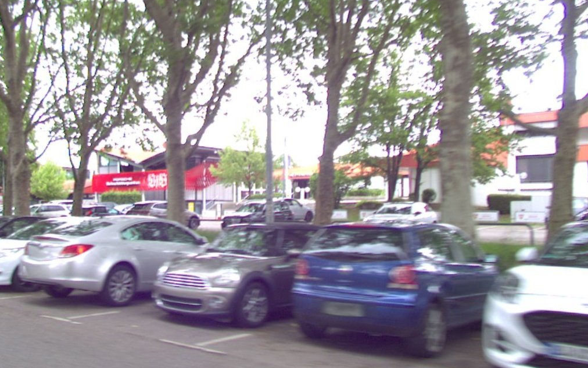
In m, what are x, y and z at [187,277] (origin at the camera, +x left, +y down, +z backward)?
(1.43, 1.22, -7.62)

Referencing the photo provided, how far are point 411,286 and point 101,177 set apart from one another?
6027 centimetres

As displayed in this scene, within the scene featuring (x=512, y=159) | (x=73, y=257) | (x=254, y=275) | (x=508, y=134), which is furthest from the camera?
(x=512, y=159)

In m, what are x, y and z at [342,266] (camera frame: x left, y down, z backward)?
(-0.52, 0.89, -6.53)

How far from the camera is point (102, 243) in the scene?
29.3 ft

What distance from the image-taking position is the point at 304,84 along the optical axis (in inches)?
1152

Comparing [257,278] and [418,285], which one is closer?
[418,285]

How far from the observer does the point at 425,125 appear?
37167 mm

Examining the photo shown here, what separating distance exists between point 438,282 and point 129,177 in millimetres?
56721

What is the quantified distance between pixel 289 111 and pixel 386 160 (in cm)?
1442

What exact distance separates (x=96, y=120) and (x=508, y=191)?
32.3 meters

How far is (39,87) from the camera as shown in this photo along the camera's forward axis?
3868 cm

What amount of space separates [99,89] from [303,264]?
29.1 m

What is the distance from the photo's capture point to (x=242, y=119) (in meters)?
49.3

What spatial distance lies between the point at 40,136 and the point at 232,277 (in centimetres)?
2924

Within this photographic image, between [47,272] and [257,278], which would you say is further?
[47,272]

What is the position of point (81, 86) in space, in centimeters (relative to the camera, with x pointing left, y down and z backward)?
(1322, -588, -3484)

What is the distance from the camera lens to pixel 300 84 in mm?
32019

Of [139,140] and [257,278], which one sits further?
[139,140]

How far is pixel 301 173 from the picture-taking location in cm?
7442

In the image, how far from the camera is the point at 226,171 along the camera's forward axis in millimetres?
51405

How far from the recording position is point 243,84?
30607 millimetres

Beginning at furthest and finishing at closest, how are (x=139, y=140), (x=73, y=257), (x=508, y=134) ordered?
(x=508, y=134) > (x=139, y=140) > (x=73, y=257)
